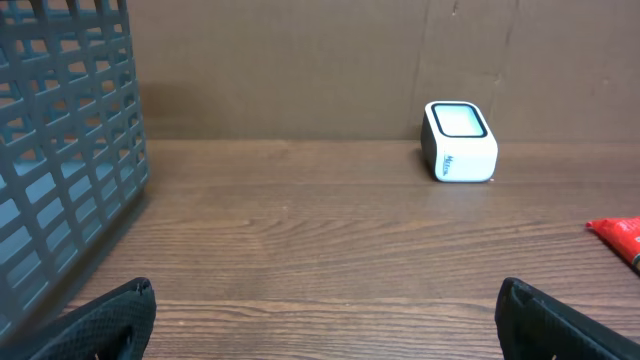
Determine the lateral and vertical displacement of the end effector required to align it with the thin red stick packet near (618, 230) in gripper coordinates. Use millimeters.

Shift 326 mm right and 132 mm down.

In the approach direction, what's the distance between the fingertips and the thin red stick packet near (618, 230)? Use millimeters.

About 223 mm.

